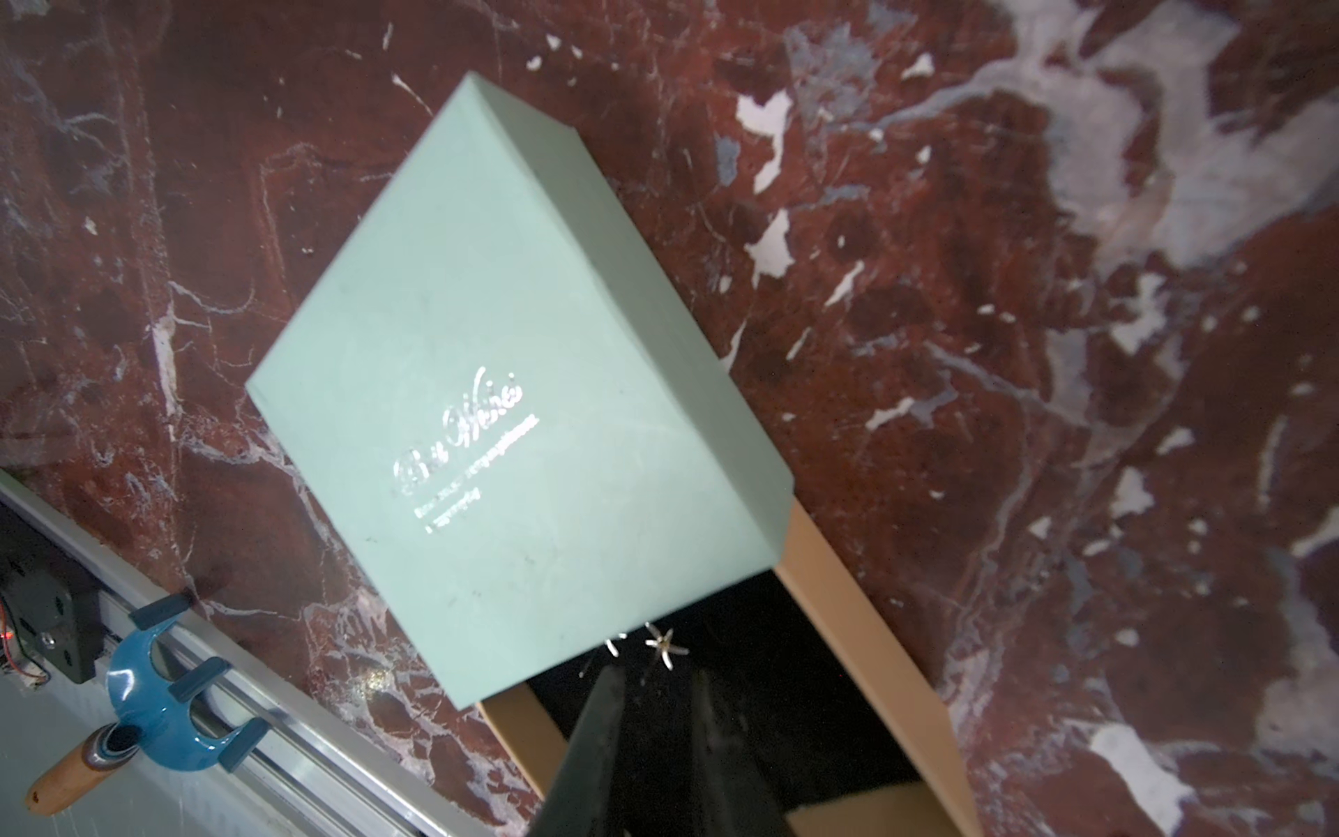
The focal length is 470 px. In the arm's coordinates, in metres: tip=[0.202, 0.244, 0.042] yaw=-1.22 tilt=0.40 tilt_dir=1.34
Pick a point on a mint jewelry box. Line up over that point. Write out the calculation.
Mint jewelry box: at (490, 388)
Where the gripper would land: (678, 642)
Gap right in the image: about -0.033 m
Gap up in the image: about 0.057 m
Image right, in the arm's axes = (cos(yaw), sin(yaw)) = (cos(-1.22), sin(-1.22)) = (0.344, -0.939)
Image up, in the arm's axes = (-sin(yaw), cos(yaw)) = (0.939, 0.344)
Move = gap right * image right + gap up * image up = -0.033 * (0.344, -0.939) + 0.057 * (0.939, 0.344) = (0.042, 0.051) m
Target = tip + move = (0.202, 0.244) + (0.042, 0.051) = (0.244, 0.295) m
Length of the move = sqrt(0.042^2 + 0.051^2) = 0.066 m
Lined up to begin with (within 0.02 m)? 0.066 >= 0.02, so no
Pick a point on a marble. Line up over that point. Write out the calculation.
Marble: at (987, 222)
Where the gripper would land: (678, 642)
Gap right in the image: about 0.052 m
Gap up in the image: about 0.085 m
Image right, in the arm's axes = (cos(yaw), sin(yaw)) = (cos(-1.22), sin(-1.22)) = (0.344, -0.939)
Image up, in the arm's axes = (-sin(yaw), cos(yaw)) = (0.939, 0.344)
Move = gap right * image right + gap up * image up = 0.052 * (0.344, -0.939) + 0.085 * (0.939, 0.344) = (0.098, -0.020) m
Target = tip + move = (0.202, 0.244) + (0.098, -0.020) = (0.300, 0.224) m
Length of the move = sqrt(0.098^2 + (-0.020)^2) = 0.100 m
Lined up to begin with (within 0.02 m)? 0.100 >= 0.02, so no
